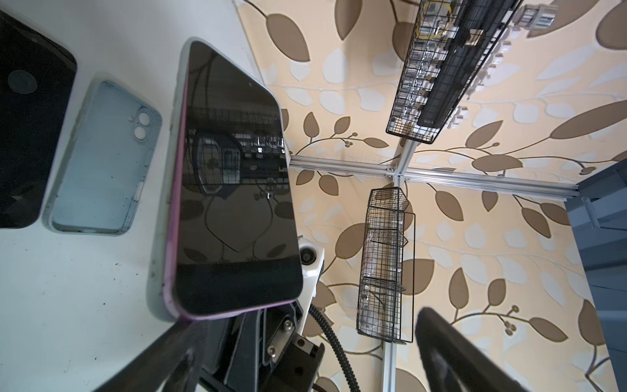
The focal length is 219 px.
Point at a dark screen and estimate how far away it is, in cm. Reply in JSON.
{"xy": [234, 189], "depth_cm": 10.3}
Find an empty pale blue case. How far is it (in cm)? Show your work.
Pixel: (102, 158)
Opposite edges: (82, 233), (130, 92)
Apparent size = sqrt((130 - 82)^2 + (233 - 92)^2) = 149 px
Physical size: about 15.2 cm
Distance = focal length * physical size / apparent size = 219 * 15.2 / 149 = 22.3 cm
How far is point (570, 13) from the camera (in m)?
0.355
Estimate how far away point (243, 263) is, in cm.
9.9
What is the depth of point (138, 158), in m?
0.268
